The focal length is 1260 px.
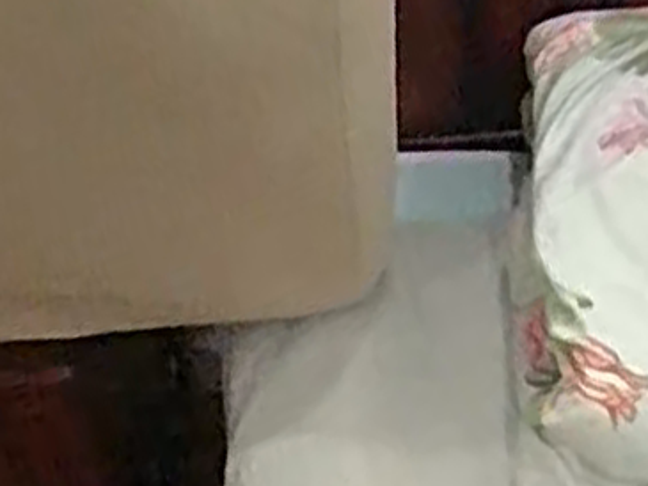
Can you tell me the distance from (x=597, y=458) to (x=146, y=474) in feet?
1.820

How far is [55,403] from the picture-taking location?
1240mm

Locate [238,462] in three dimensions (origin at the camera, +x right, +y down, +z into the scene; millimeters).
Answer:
(-76, 195, 1113)

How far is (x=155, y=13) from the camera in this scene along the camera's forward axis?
1.013m

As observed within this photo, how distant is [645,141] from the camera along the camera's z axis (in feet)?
3.223

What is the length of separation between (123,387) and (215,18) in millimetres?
407

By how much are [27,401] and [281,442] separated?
11.31 inches

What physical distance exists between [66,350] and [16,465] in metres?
0.142

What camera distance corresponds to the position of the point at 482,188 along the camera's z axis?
1.309m

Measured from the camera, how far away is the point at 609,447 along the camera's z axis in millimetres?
883

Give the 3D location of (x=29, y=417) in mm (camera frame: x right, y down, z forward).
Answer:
(-294, 174, 1248)

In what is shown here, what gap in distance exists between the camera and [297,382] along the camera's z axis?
1.149 meters

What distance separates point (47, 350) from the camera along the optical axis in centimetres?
121.4

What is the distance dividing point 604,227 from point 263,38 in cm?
31.8

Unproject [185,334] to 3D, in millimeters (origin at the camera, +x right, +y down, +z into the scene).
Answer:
(-135, 89, 1223)

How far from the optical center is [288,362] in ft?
3.810

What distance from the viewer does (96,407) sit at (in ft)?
4.102
